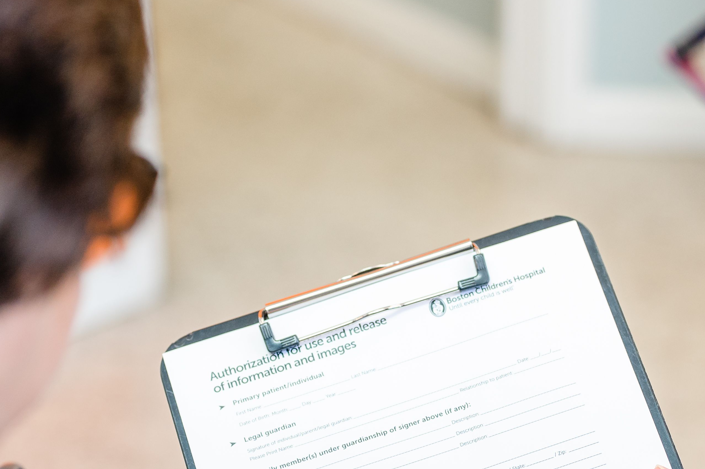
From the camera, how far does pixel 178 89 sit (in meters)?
3.12

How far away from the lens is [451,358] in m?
0.87

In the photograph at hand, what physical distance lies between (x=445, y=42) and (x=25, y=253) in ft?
8.44

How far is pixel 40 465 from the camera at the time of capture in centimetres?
204

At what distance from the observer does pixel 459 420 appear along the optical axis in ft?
2.84

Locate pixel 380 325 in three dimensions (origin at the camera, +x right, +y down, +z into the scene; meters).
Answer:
(0.02, 0.06, 0.88)

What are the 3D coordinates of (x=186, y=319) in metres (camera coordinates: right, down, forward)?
(-0.28, 0.15, 2.31)

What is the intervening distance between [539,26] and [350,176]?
1.60 feet

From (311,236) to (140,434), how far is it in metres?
0.60

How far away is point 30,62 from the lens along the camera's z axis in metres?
0.53

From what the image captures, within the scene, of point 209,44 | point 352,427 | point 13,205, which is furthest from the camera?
point 209,44

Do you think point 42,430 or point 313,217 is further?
point 313,217

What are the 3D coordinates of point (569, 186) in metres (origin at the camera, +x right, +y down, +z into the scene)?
(0.43, -0.10, 2.66)

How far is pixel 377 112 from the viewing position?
2.97 meters

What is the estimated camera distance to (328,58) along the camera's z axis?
10.5 feet

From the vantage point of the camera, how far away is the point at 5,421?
63 cm

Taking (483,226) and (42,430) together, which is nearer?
(42,430)

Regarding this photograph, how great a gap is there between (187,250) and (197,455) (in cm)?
166

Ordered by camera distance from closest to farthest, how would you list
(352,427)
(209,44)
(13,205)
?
1. (13,205)
2. (352,427)
3. (209,44)

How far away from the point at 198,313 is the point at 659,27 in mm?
1091

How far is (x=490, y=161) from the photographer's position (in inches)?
109

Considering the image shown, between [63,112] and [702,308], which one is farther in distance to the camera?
[702,308]

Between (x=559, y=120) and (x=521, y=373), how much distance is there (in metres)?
1.97
